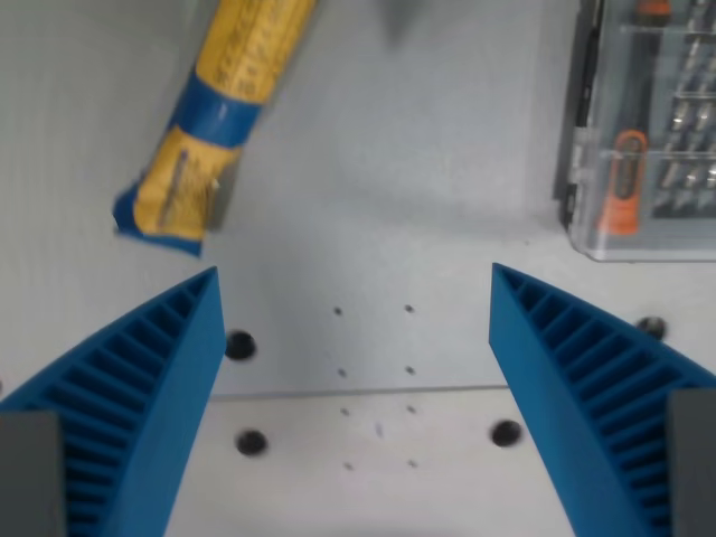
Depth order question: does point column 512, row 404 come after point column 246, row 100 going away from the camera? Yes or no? Yes.
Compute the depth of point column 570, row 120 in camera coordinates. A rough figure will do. Around 31 centimeters.
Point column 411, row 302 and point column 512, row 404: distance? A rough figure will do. Around 9 centimeters.
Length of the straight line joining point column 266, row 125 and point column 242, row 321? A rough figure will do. Around 10 centimeters.
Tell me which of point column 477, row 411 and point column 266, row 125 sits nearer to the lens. Point column 266, row 125.
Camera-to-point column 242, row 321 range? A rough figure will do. Around 35 centimeters.
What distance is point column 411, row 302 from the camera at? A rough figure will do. Around 35 centimeters.
